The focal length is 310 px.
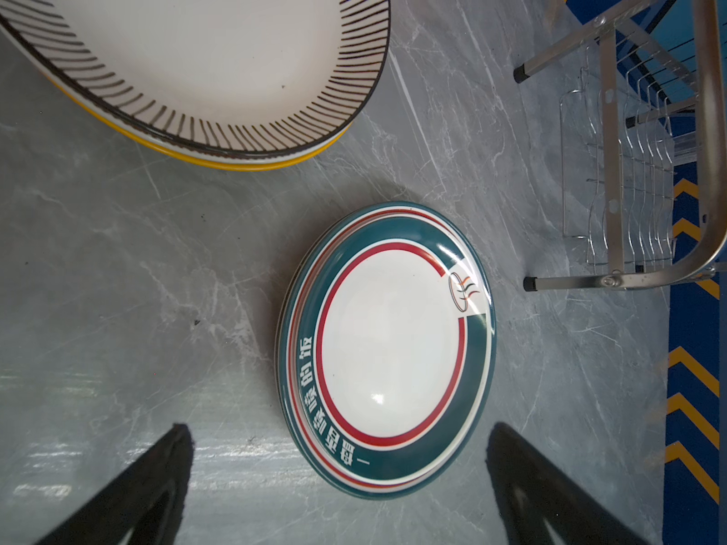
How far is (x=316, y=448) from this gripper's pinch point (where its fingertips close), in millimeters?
104

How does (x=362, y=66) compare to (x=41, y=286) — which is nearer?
(x=41, y=286)

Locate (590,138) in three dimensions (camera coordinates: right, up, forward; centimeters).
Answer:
(32.9, 18.3, 46.6)

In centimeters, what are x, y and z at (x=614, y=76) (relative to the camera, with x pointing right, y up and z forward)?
(23.2, 17.2, 29.8)

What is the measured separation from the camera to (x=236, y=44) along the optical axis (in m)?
0.172

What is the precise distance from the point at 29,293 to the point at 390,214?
20.5cm

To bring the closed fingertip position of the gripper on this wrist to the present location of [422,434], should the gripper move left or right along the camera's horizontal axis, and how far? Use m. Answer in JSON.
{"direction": "right", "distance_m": 0.051}

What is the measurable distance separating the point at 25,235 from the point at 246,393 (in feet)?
0.453

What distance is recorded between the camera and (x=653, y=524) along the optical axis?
1.796ft

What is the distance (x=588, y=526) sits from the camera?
0.065 meters

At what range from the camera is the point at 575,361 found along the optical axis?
42.2 cm

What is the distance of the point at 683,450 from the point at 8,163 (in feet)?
3.174

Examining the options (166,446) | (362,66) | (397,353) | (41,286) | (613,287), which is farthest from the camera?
(613,287)

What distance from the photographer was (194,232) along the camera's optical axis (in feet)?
0.584

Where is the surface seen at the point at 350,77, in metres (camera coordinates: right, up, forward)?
(-0.009, 0.113, 0.187)

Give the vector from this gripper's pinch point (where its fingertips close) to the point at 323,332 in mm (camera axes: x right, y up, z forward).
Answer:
(-21, 12, 105)

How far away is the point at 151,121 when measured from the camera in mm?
122

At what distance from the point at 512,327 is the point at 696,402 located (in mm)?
548

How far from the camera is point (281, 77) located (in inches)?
7.20

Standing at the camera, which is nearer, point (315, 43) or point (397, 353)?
point (315, 43)

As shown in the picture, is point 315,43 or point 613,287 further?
point 613,287

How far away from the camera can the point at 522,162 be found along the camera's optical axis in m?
0.368

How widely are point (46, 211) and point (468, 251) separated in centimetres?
27.5

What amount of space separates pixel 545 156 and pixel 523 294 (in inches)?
6.68

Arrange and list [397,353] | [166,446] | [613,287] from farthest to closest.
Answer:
[613,287]
[397,353]
[166,446]

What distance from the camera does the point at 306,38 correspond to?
19.0 centimetres

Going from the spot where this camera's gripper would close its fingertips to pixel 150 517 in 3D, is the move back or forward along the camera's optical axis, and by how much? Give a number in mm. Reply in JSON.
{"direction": "back", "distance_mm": 22}
